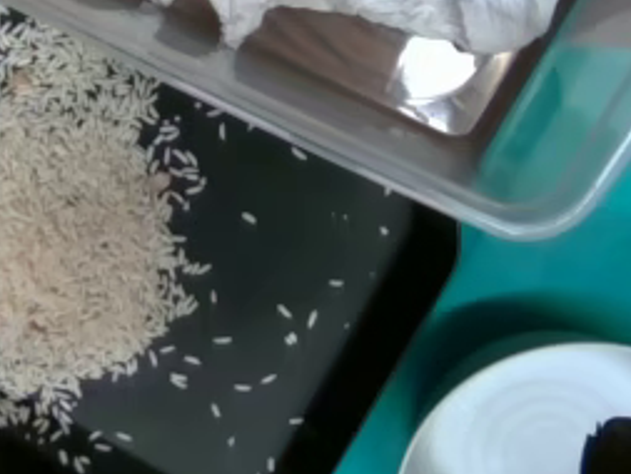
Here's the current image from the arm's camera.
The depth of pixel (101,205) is 31 cm.
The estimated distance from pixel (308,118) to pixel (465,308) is 13 cm.
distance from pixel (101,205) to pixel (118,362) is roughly 6 cm
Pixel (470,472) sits 33 cm from the camera.
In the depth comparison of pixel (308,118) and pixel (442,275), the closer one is pixel (308,118).
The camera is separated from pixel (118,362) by 32 cm.
